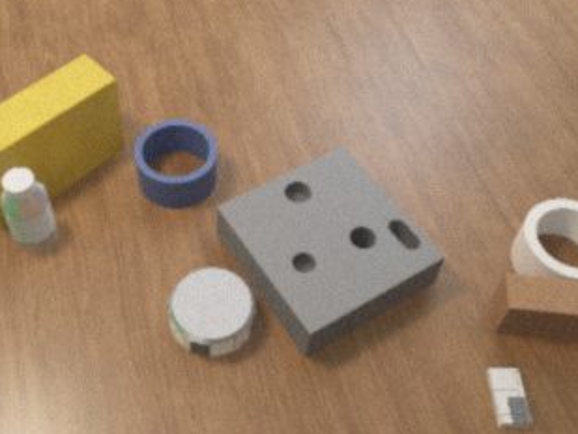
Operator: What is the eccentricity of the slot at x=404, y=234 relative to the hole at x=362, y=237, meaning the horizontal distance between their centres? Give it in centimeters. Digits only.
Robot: 4.3
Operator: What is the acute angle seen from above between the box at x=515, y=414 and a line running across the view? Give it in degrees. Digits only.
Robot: 87
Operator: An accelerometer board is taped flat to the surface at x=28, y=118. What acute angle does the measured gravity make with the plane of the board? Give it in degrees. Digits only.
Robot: 89
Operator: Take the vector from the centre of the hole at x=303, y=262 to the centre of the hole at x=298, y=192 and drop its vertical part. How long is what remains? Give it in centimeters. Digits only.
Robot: 8.8
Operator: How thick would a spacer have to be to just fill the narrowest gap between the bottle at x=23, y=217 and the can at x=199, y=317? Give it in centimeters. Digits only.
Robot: 15.3
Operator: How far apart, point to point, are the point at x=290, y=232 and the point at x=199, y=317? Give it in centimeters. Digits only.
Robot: 12.7
